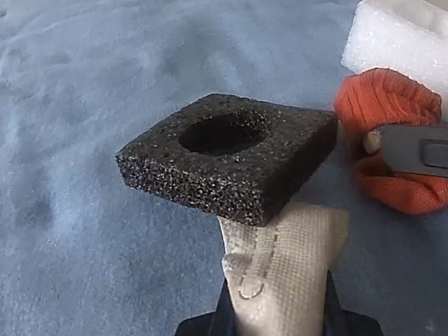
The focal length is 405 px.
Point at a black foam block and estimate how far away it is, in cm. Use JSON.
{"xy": [227, 168], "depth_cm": 12.8}
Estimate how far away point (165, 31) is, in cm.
26.8
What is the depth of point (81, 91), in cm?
20.8
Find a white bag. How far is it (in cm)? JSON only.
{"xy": [283, 293], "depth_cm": 9.8}
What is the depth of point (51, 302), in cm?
12.6
